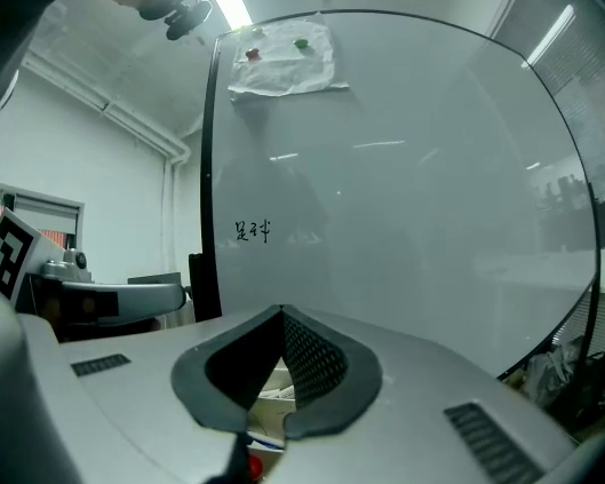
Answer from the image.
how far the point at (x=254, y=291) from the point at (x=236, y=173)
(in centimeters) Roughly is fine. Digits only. 16
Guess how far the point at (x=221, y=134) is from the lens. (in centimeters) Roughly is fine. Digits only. 22
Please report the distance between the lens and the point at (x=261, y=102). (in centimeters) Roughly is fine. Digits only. 22
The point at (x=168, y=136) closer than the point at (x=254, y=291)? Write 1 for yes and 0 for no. 0
